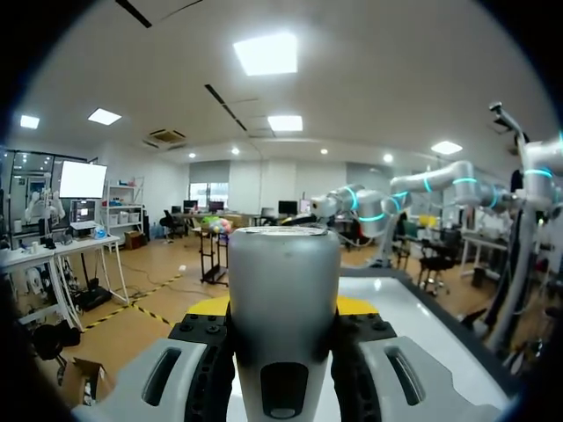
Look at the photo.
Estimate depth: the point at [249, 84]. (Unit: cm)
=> 193.3 cm
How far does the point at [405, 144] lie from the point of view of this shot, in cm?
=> 341.9 cm
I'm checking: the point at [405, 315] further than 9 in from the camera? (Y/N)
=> Y
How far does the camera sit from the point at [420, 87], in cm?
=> 143.3 cm
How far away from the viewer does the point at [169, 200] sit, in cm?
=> 511.7 cm
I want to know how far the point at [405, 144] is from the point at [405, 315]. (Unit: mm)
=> 4302 mm
